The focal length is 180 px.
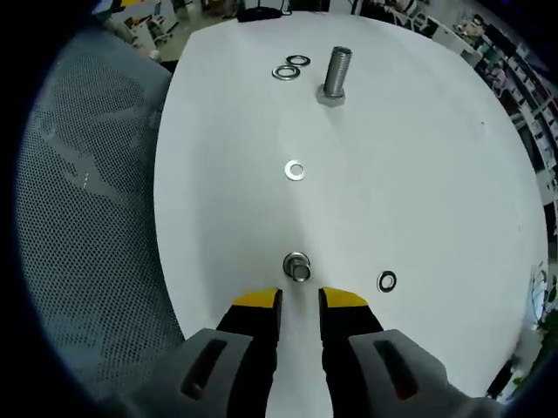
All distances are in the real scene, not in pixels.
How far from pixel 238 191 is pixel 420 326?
22.6 centimetres

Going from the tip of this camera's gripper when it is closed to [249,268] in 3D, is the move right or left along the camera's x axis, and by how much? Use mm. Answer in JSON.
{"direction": "left", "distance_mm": 45}

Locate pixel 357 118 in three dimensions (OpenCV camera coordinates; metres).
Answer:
(0.072, -0.099, 0.179)

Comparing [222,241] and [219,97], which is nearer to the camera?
[222,241]

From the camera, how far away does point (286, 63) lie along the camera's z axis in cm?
20.6

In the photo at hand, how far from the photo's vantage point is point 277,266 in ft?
0.456

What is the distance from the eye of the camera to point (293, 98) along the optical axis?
18.4cm

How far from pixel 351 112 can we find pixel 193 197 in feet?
0.619

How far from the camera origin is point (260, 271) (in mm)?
138

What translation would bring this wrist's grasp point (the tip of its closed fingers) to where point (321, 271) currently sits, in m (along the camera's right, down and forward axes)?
(0.012, -0.005, 0.011)

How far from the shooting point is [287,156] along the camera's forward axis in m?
0.164

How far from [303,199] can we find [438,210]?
15.0 centimetres

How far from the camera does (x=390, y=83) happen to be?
206mm

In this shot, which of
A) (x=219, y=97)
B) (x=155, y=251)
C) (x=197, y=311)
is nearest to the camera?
(x=197, y=311)

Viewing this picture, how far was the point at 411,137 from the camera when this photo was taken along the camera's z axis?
17.8 cm

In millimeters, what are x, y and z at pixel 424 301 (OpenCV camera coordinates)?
(132, 94, 131)

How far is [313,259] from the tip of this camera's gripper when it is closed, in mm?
20

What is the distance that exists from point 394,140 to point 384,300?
167mm

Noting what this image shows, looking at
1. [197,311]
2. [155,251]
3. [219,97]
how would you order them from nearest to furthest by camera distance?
1. [197,311]
2. [155,251]
3. [219,97]

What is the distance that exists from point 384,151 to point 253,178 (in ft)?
0.441

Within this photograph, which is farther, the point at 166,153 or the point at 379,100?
the point at 379,100

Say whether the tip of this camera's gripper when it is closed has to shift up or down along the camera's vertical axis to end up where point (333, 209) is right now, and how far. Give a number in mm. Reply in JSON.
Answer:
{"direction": "up", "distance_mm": 54}

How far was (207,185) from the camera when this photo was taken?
0.154m

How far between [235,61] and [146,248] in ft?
0.932

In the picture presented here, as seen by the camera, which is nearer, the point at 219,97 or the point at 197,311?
the point at 197,311

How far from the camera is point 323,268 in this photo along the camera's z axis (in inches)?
5.49

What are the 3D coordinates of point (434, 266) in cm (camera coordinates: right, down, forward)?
(14.6, 6.1, 14.0)
